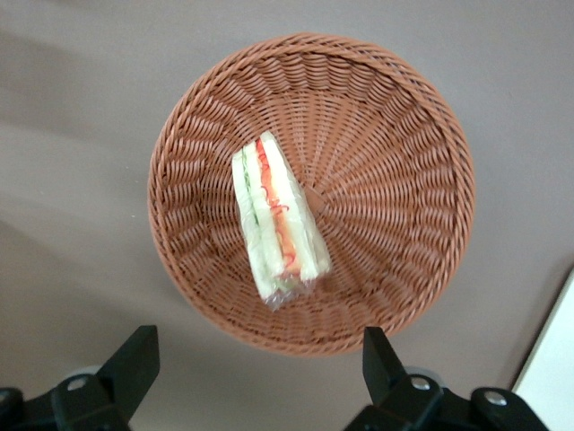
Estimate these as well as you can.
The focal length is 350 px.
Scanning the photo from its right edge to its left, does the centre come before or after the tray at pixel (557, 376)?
after

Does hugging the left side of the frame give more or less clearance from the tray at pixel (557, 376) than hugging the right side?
more

